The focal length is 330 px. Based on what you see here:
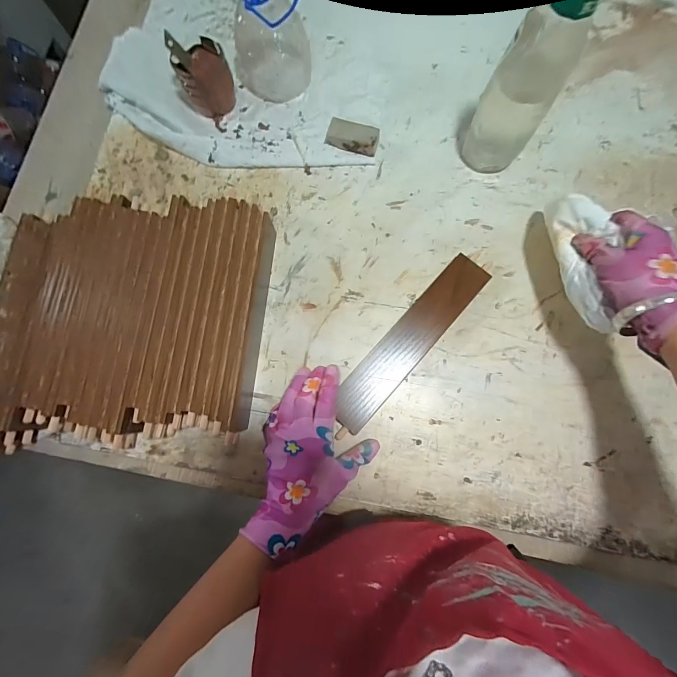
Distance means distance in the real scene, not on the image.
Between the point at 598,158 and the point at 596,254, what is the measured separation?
23.2 centimetres

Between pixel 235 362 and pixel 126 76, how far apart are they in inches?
18.47

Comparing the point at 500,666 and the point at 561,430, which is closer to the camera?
the point at 500,666

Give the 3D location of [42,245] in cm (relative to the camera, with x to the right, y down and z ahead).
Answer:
(-36.2, -11.3, 40.9)

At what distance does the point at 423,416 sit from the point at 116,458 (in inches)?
14.81

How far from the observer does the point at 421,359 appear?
0.409 meters

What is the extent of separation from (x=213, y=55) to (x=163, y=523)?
1541 millimetres

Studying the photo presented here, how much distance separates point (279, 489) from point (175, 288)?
0.252 meters

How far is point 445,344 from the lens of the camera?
417 mm

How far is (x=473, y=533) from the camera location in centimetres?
28.0

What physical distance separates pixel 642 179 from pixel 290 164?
0.481m

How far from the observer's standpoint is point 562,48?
327mm

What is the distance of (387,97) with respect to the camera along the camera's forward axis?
489 mm

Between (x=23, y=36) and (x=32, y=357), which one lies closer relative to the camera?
(x=32, y=357)

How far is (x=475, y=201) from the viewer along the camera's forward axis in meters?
0.453

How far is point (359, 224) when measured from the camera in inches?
17.71

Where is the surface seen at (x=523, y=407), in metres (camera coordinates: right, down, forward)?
(0.220, 0.082, 0.397)

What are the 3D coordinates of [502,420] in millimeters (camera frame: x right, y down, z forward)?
(194, 97, 397)

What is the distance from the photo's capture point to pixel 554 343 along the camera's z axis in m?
0.413

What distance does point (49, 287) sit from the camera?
0.391 m

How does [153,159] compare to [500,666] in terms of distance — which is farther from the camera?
[153,159]

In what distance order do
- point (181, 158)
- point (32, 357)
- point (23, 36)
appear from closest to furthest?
1. point (32, 357)
2. point (181, 158)
3. point (23, 36)

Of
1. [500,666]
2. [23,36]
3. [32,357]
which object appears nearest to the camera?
[500,666]
